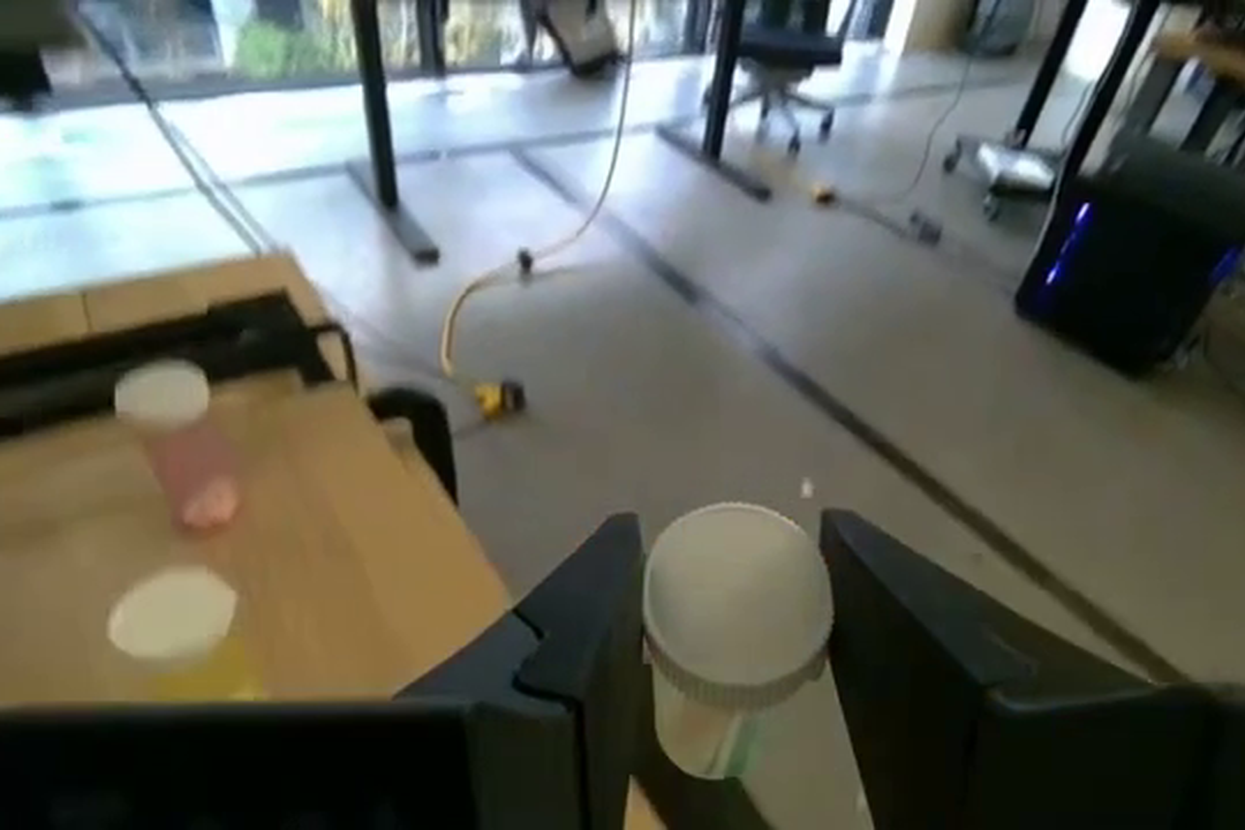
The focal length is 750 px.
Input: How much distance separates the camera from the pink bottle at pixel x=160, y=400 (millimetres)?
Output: 240
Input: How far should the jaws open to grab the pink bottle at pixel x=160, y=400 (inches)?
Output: 0.9
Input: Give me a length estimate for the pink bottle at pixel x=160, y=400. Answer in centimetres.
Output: 6.5
